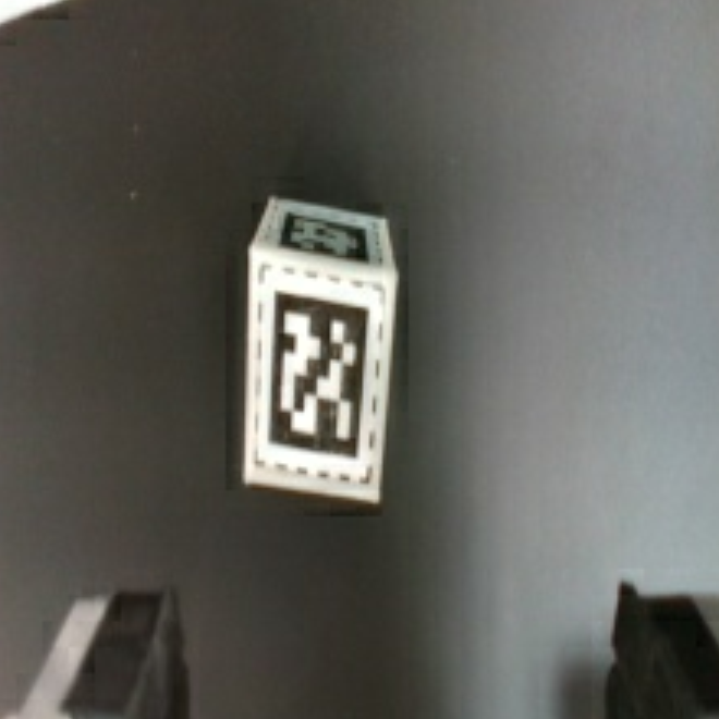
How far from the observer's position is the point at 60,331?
139mm

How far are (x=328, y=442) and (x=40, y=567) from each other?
97 mm

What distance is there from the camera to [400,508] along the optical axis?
5.99 inches

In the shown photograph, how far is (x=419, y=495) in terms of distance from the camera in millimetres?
151

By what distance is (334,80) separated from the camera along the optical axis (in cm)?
12.9

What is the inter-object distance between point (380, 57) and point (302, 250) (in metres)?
0.038

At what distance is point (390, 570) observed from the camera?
156 mm

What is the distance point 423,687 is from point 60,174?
132 millimetres

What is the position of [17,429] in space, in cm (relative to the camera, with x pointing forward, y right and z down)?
(14.4, -9.5, 1.1)

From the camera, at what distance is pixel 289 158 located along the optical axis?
132mm

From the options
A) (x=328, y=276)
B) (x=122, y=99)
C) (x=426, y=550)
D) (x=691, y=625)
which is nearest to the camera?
(x=691, y=625)

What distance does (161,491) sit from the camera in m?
0.149

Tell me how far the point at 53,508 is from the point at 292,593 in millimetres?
69

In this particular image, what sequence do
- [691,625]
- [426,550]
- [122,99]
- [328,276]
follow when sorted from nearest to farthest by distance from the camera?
[691,625], [328,276], [122,99], [426,550]

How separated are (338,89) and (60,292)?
79 millimetres

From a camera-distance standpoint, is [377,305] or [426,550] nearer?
[377,305]

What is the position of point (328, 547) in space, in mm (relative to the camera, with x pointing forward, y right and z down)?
(154, -9, 31)

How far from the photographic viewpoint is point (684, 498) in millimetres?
154

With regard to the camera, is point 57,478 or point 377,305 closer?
point 377,305

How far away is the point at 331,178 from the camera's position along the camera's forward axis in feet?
0.438

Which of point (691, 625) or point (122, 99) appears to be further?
point (122, 99)

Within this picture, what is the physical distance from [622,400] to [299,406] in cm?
9.5

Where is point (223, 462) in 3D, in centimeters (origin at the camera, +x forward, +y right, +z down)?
(14.8, -3.9, 1.7)
